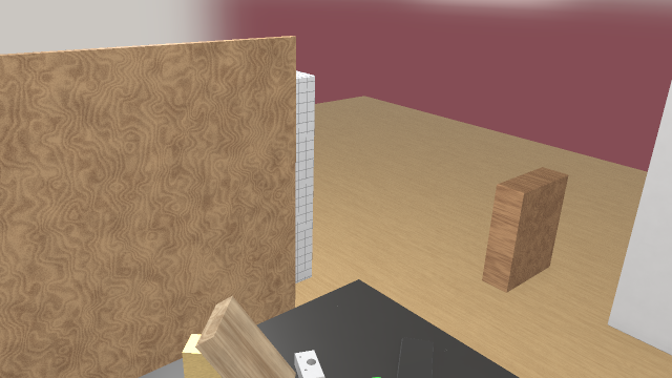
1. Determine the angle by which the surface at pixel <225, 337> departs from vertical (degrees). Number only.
35
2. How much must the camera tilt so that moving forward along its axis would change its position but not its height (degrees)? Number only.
22
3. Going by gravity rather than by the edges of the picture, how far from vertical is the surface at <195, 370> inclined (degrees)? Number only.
0
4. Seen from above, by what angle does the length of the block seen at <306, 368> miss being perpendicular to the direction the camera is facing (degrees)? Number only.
73
